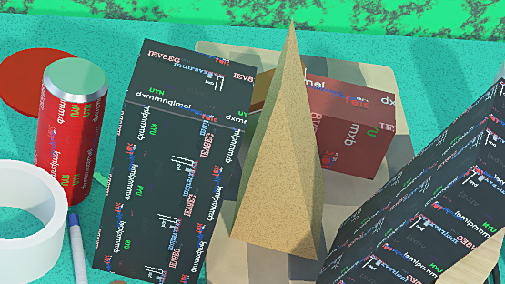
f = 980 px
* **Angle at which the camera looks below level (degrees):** 42
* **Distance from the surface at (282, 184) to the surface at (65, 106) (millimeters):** 191
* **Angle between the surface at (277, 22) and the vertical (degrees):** 0
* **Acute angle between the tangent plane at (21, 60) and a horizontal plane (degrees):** 0
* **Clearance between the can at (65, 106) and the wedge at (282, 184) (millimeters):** 131
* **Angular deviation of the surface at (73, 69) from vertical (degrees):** 90
